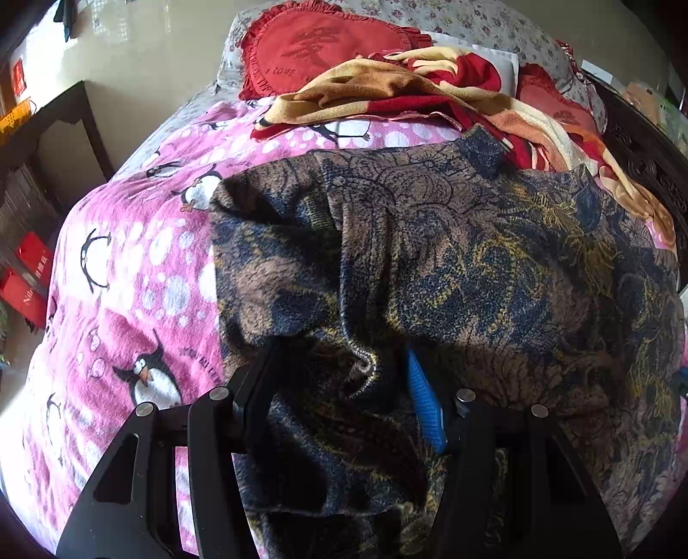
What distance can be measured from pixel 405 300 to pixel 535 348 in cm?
7.3

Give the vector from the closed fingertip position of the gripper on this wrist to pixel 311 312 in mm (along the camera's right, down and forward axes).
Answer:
(-11, -22, -23)

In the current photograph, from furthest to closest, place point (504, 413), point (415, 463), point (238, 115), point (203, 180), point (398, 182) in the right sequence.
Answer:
1. point (238, 115)
2. point (203, 180)
3. point (398, 182)
4. point (415, 463)
5. point (504, 413)

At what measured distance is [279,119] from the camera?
0.166 metres

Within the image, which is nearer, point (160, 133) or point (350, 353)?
point (350, 353)

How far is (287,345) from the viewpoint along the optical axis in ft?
0.363

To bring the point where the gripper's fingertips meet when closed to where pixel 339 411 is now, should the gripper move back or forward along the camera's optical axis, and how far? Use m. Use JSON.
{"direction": "back", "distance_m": 0.027}

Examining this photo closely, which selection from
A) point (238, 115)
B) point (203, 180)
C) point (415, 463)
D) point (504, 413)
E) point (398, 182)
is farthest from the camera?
point (238, 115)

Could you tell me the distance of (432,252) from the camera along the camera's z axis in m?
0.113

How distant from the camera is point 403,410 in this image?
0.347ft

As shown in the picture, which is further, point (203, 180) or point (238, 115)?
point (238, 115)

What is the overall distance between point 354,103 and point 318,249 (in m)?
0.141

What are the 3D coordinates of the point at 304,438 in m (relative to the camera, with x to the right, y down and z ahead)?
(-0.014, 0.064, 0.095)

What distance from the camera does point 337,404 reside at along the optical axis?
105 mm

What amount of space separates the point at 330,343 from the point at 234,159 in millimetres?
160

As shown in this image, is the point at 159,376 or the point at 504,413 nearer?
the point at 504,413

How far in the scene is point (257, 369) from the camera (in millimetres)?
90

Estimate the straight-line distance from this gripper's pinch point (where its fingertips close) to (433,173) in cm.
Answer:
11.3

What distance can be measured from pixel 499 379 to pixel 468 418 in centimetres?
5.0

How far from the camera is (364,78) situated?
169 mm

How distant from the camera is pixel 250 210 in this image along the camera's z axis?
0.115m

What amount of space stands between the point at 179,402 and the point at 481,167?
8.85 inches

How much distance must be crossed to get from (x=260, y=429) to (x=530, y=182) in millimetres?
238

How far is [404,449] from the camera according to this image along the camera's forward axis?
3.85 inches

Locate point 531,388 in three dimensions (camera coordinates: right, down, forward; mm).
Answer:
(94, 52, 97)

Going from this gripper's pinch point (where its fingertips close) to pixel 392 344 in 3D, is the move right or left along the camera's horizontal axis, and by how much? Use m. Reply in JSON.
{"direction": "right", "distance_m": 0.022}

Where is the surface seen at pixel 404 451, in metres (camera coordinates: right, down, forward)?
(0.029, 0.075, 0.097)
